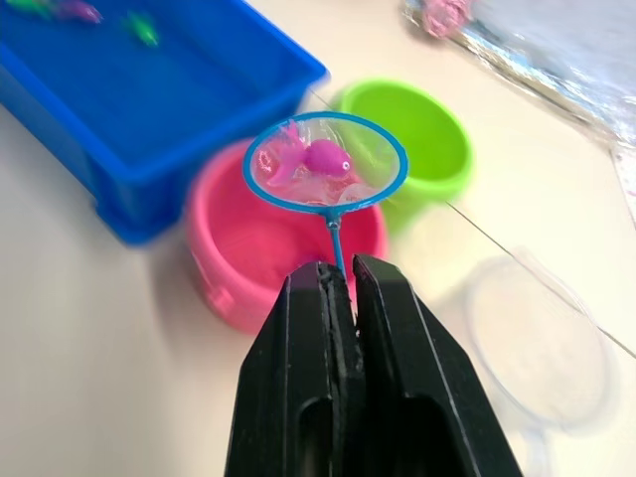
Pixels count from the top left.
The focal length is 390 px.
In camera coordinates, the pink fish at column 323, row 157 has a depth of 0.193 m.
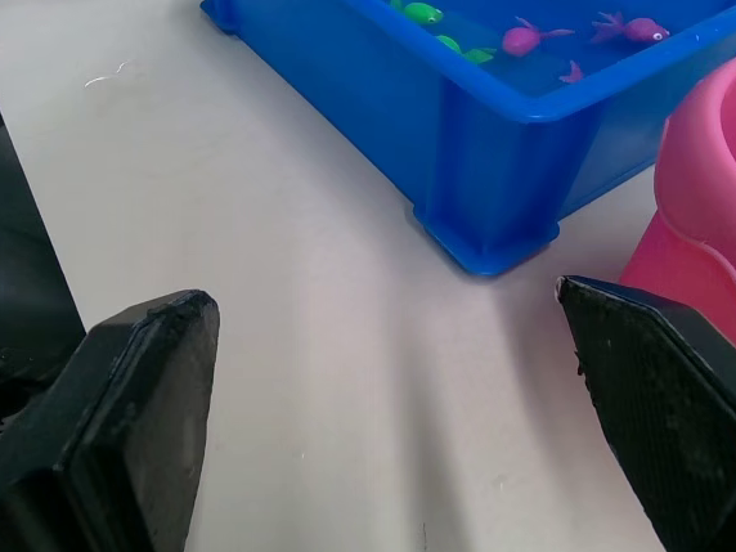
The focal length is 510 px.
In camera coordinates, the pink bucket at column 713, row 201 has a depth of 0.113 m.
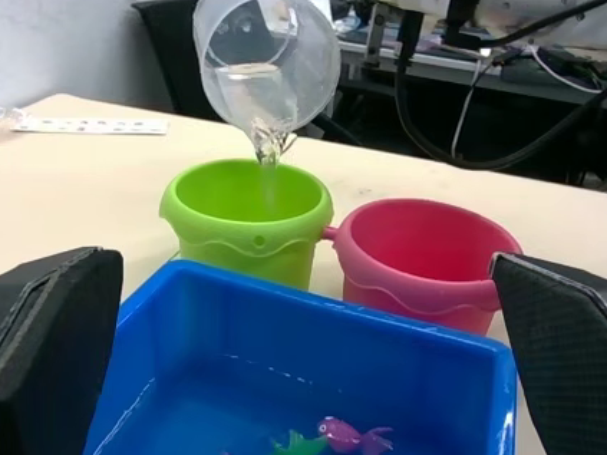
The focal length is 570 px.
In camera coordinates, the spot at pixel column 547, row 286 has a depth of 0.081 m.
